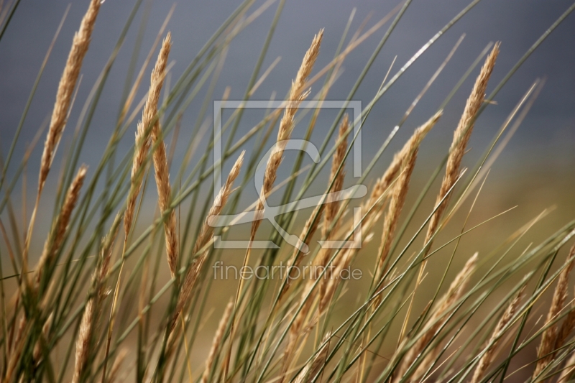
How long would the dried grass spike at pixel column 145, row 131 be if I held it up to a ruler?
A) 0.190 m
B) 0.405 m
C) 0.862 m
A) 0.190 m
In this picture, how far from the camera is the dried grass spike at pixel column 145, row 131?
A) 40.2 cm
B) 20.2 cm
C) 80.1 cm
A) 40.2 cm
